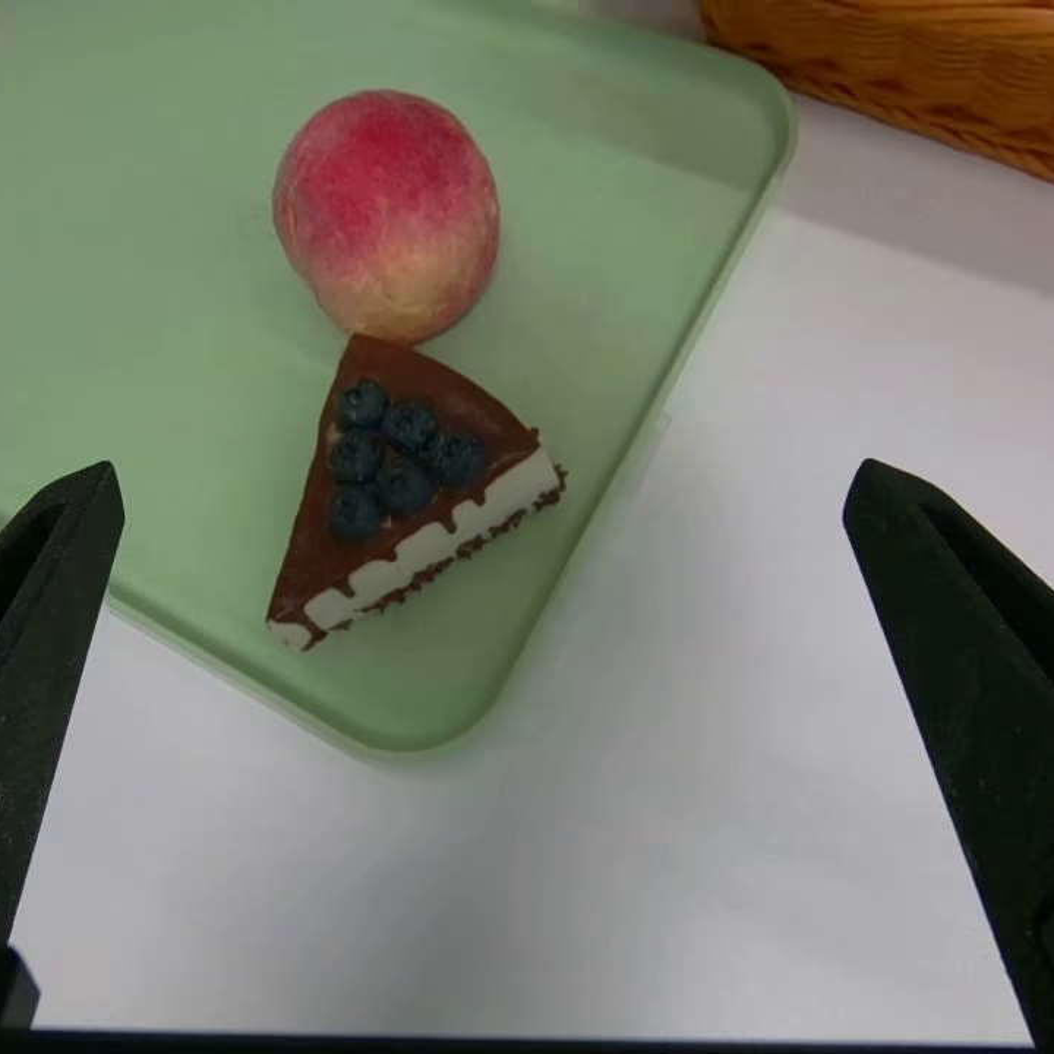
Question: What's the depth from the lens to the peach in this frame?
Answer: about 0.270m

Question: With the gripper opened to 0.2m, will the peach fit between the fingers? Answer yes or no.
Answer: yes

